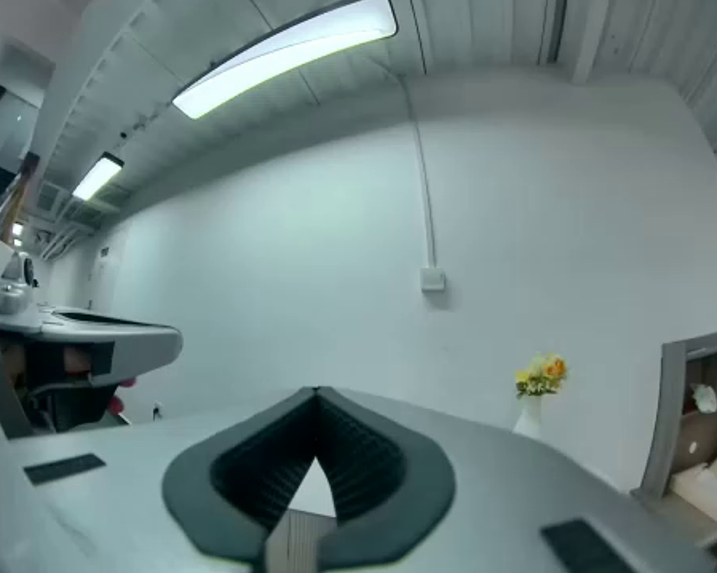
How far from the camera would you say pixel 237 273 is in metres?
1.256

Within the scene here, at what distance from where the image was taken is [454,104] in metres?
1.058

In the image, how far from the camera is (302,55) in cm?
72.4

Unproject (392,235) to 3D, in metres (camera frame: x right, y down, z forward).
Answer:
(0.149, -0.220, 1.039)

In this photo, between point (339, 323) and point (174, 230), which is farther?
point (174, 230)

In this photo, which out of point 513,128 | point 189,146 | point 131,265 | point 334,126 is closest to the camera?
point 513,128

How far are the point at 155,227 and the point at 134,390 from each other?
1.450 m

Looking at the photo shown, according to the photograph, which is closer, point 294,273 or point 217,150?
point 294,273

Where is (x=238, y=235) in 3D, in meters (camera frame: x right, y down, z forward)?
(-0.716, -0.303, 1.305)

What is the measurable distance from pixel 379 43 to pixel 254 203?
3.899 ft

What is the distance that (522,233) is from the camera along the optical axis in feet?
2.903

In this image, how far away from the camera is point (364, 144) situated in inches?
45.84

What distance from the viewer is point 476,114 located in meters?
1.015

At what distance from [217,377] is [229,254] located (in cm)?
72.6

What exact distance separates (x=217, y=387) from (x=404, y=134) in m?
1.693

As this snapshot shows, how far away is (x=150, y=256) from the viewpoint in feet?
5.253

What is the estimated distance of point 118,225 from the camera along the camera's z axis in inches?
79.22

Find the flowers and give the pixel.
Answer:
[538, 379]
